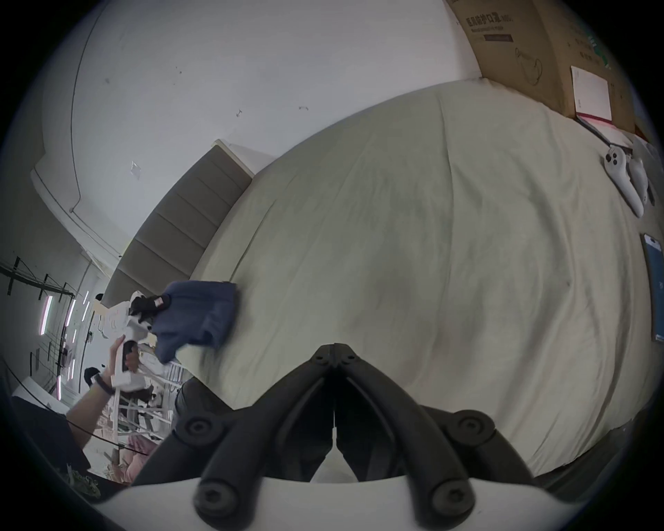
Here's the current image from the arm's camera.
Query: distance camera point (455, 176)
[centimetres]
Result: Somewhere near 24.1 centimetres.
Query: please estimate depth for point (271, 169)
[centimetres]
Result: Roughly 94.7 centimetres.
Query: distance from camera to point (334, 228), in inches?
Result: I'd estimate 12.9 inches.
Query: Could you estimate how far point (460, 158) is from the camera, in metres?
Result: Roughly 0.253 metres.
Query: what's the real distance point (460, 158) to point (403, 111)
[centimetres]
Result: Approximately 41.8 centimetres.
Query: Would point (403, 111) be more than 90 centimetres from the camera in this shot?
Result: no
